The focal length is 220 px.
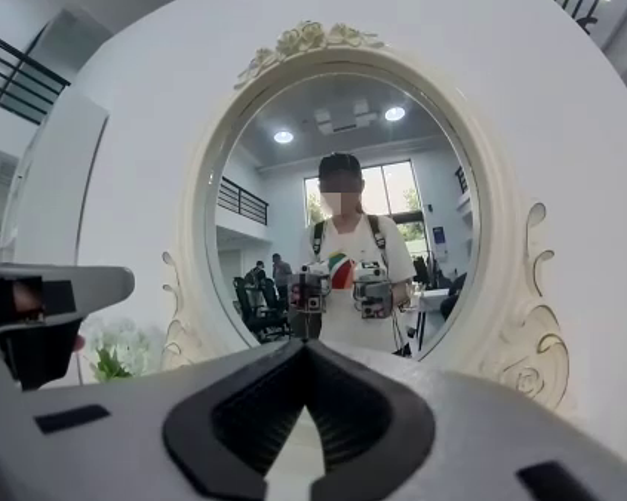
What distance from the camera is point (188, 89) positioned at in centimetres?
24.9

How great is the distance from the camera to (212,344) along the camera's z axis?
197 mm

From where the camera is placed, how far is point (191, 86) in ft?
0.817

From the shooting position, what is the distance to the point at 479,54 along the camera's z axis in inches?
6.68

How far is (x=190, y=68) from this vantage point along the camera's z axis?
0.250m

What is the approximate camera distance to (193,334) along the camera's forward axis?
20.0 cm

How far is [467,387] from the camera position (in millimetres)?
59

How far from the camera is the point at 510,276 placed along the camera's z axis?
147 millimetres
